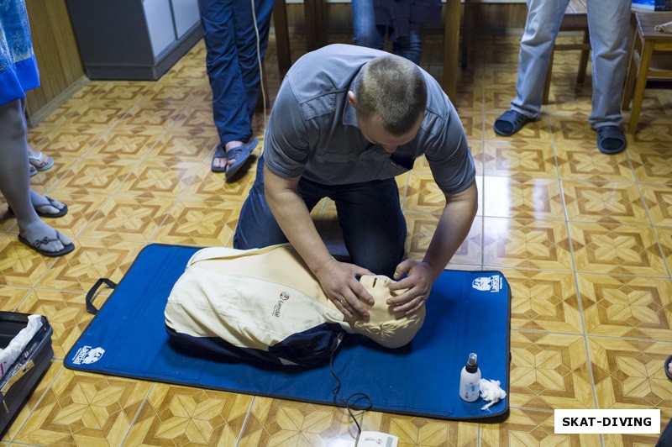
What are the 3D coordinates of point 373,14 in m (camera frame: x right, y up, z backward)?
(0.13, 0.75, -2.30)

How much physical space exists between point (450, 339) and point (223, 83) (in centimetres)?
131

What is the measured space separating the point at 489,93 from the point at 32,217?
190cm

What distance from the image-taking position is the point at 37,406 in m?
1.52

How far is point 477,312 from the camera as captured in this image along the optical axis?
5.54 ft

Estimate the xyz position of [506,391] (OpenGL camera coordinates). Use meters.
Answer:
(0.39, -0.38, -1.47)

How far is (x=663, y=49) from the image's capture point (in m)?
2.23

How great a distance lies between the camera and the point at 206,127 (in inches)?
106

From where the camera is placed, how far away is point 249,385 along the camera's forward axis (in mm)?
1524

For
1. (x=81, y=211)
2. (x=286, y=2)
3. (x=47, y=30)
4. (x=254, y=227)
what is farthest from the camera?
(x=286, y=2)

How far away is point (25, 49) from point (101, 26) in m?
1.23

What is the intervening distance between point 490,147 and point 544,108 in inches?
16.2

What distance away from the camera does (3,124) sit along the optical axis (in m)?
1.77

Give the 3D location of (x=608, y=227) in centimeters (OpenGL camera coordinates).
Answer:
(85, -1, -200)

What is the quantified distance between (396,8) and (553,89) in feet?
3.10

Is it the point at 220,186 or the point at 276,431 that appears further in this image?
the point at 220,186

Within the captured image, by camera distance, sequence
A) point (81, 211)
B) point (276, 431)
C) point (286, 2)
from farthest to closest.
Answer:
point (286, 2)
point (81, 211)
point (276, 431)

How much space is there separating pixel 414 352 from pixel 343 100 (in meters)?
0.65

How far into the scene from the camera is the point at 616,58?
2301 millimetres

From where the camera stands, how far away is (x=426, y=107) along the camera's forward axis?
131 cm

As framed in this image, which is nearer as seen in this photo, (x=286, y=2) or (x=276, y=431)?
(x=276, y=431)

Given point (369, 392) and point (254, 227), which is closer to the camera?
point (369, 392)

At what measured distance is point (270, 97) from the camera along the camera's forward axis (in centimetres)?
288
